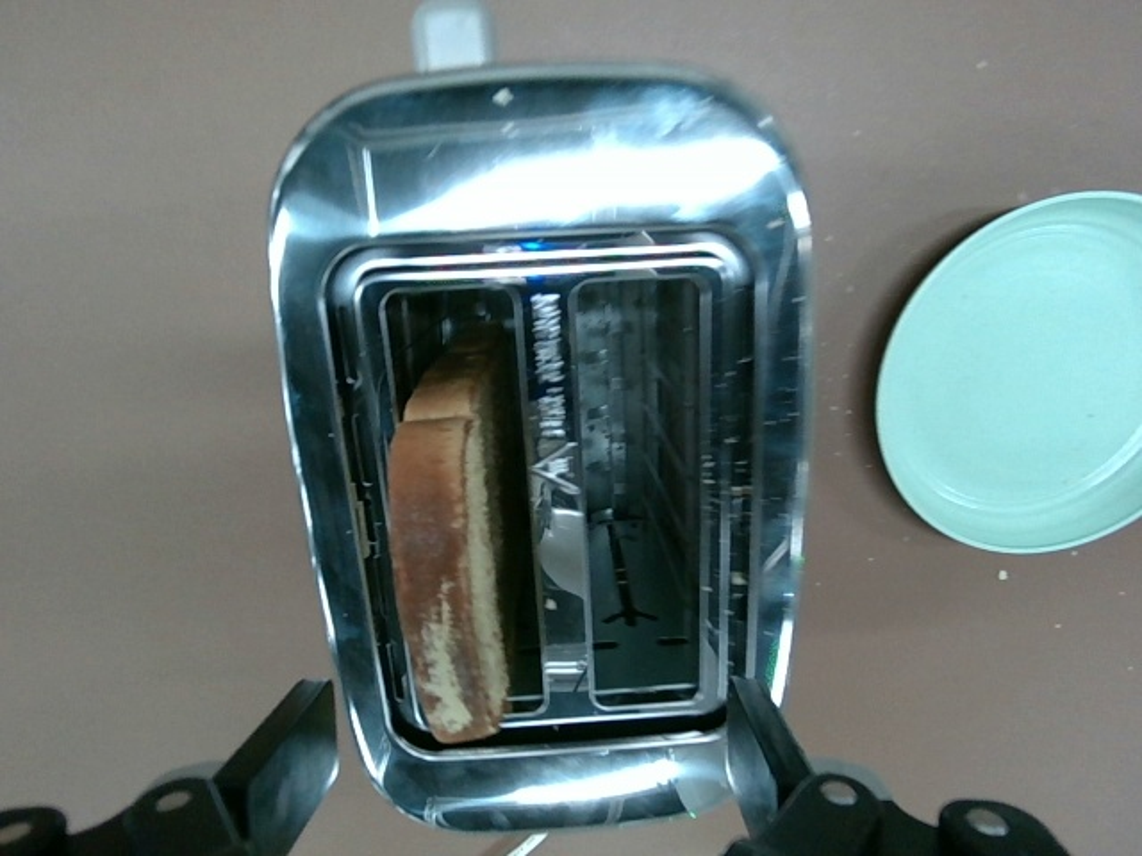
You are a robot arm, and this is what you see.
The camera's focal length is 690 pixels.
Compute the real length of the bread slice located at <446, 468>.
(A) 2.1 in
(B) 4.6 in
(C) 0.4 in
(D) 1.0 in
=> B
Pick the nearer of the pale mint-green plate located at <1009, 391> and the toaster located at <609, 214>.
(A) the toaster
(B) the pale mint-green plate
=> A
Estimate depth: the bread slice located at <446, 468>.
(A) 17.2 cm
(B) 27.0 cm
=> A
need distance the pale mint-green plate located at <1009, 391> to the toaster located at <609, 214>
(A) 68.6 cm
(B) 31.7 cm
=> B
